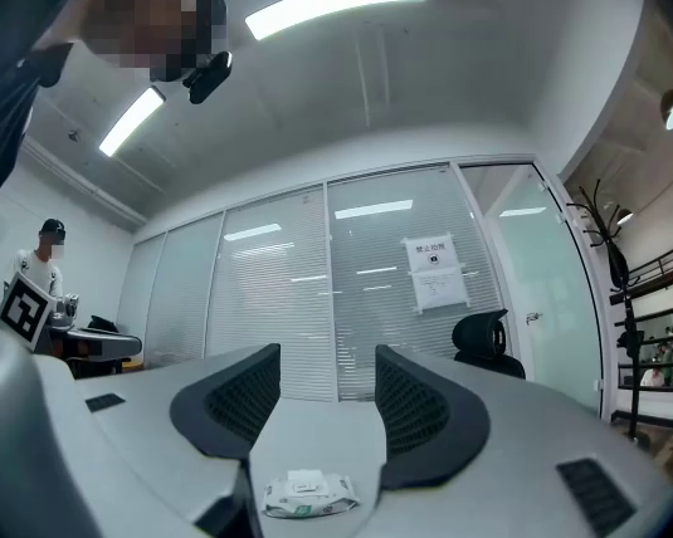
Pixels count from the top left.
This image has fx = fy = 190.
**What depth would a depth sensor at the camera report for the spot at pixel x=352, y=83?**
1.60 metres.

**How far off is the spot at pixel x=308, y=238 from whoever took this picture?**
1.41 metres.

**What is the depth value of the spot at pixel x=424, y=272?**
1.14 metres.

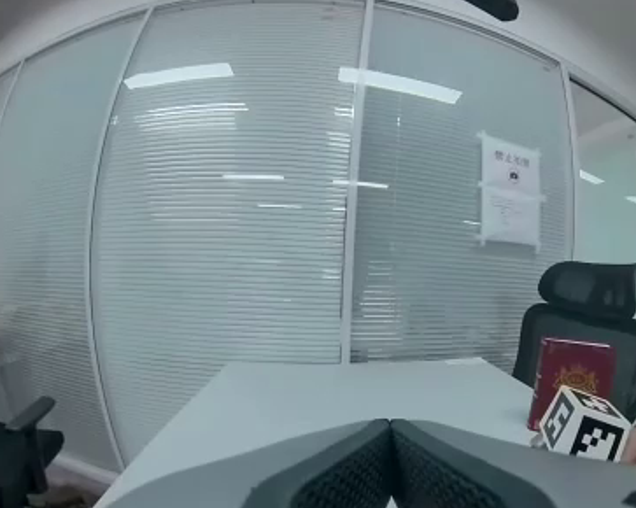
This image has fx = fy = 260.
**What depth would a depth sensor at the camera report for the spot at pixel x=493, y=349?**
0.90 metres.

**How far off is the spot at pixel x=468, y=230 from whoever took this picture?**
0.93 metres.

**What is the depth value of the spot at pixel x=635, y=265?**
0.35 metres.

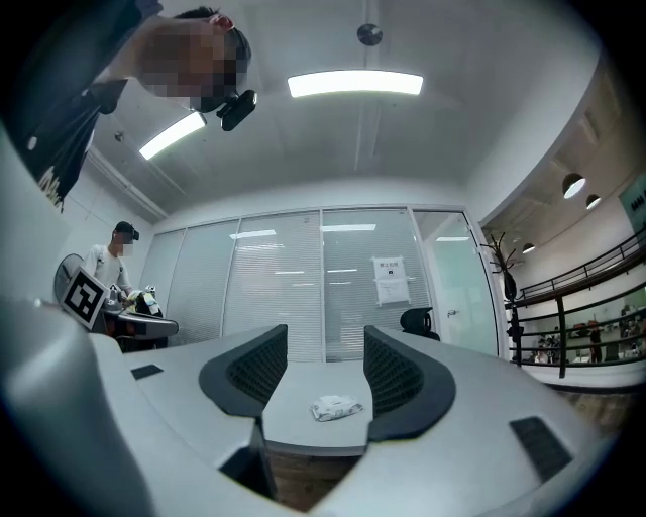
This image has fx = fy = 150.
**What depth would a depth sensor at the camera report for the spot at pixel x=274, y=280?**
1.54 metres.

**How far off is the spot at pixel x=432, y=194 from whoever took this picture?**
1.78 metres.

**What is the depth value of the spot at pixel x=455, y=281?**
1.38 metres.

